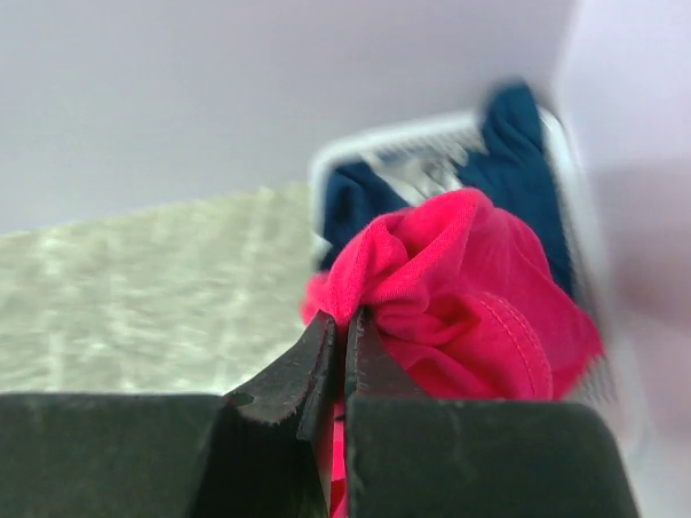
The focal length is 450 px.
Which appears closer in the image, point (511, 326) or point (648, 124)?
point (511, 326)

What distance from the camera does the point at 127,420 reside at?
0.110 ft

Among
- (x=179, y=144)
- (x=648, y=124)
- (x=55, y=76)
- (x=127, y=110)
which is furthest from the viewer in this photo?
(x=179, y=144)

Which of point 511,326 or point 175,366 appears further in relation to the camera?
point 175,366

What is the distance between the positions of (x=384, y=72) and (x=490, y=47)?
101 mm

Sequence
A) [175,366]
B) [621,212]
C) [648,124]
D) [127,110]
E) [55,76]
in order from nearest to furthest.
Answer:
[648,124] < [621,212] < [55,76] < [127,110] < [175,366]

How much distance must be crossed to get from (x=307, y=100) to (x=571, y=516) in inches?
19.03

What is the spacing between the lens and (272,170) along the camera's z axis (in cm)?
59.8

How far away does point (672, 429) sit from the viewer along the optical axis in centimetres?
31.3

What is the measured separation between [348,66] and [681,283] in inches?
12.98

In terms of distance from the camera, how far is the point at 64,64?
0.417 metres

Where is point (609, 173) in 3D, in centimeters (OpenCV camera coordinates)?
(21.8, -7.1, 36.2)

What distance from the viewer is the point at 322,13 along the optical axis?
373 mm

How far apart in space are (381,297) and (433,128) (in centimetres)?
39.9

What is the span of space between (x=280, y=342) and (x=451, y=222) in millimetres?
449

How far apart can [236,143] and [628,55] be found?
0.403 metres

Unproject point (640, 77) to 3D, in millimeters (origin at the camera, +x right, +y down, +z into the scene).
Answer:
(194, -120, 286)

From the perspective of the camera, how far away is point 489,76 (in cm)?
44.8

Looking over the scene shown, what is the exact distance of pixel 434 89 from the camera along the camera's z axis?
465mm

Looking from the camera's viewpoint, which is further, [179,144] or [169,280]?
[169,280]

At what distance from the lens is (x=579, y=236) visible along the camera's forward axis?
427 mm

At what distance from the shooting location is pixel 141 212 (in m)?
0.672

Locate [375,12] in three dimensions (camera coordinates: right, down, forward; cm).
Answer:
(2.5, -20.7, 37.4)
